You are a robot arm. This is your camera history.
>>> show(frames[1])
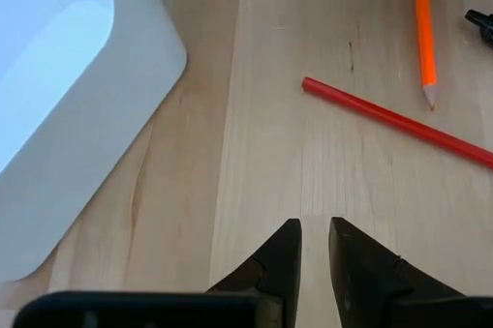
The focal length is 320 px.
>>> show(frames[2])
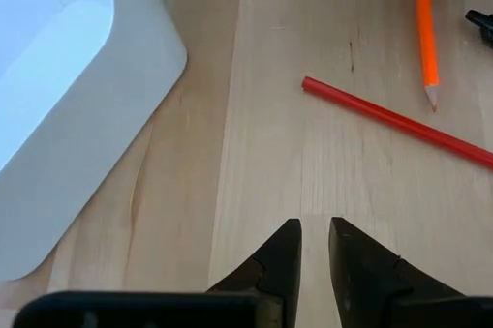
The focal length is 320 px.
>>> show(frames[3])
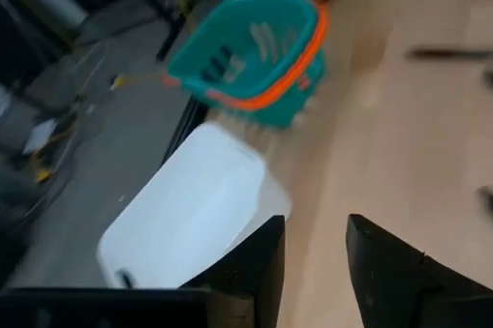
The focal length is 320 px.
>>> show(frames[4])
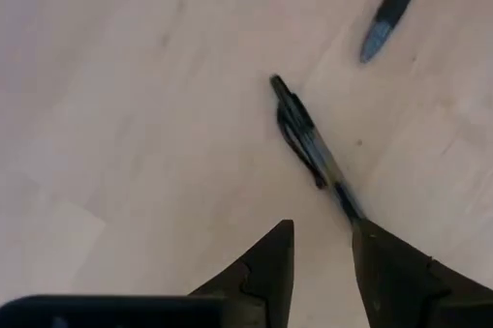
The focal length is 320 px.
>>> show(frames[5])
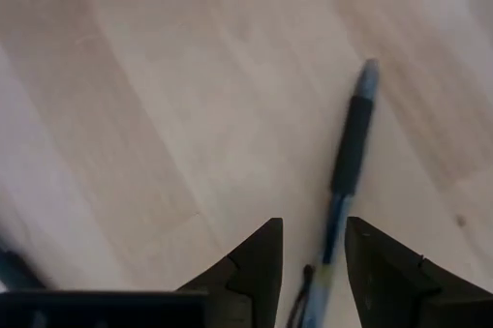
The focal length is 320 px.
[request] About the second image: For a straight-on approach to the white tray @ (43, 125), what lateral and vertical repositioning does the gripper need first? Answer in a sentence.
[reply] For a straight-on approach to the white tray @ (43, 125), shift the end effector 0.119 metres left and 0.030 metres up.
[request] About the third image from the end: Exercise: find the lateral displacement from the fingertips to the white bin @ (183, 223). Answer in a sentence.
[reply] The lateral move that lines the hand up with the white bin @ (183, 223) is 0.151 metres left.
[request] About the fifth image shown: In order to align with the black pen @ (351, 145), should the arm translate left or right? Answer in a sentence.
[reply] Horizontally, the black pen @ (351, 145) is offset from the gripper to the right.
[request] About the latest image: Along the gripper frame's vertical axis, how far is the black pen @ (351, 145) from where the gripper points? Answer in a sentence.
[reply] From the hand camera's perspective, the black pen @ (351, 145) is offset from the gripper centerline by 0.024 metres up.
